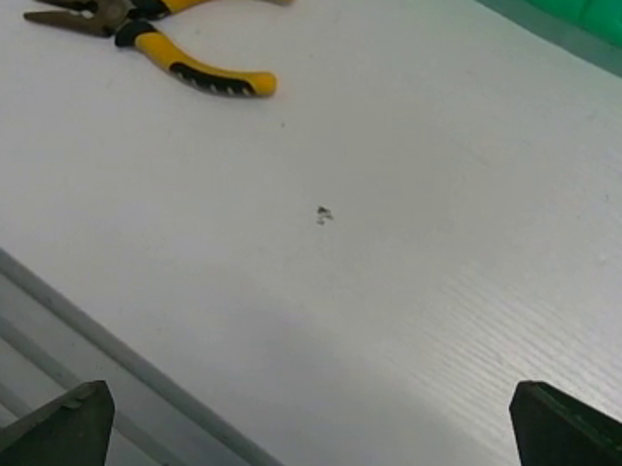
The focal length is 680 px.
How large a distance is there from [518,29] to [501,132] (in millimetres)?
56

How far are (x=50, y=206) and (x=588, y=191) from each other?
0.928ft

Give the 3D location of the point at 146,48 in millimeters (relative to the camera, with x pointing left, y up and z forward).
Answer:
(89, 99, 375)

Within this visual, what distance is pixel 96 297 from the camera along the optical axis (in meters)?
0.358

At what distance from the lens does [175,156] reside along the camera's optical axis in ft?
1.211

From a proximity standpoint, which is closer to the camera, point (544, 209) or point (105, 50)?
point (544, 209)

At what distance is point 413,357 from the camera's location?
324 mm

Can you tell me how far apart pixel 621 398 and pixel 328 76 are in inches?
8.55

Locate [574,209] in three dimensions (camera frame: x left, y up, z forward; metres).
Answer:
(-0.128, 0.011, 0.328)

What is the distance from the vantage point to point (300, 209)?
35.1 centimetres

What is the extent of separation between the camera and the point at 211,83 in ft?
1.198

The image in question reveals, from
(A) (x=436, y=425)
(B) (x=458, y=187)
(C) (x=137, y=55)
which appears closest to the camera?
(A) (x=436, y=425)

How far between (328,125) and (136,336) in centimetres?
14.9

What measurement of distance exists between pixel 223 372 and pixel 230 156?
0.114 metres

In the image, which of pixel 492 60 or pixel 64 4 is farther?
pixel 64 4

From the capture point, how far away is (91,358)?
35.8cm

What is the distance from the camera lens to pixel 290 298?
1.117 ft

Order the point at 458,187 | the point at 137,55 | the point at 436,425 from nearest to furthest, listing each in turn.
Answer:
the point at 436,425 → the point at 458,187 → the point at 137,55

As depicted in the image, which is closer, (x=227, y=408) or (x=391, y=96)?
(x=227, y=408)

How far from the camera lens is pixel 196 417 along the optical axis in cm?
33.9

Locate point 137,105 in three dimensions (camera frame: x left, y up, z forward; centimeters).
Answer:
(9.6, 7.0, 38.0)

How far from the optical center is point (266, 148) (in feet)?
1.186

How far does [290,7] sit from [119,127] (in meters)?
0.115
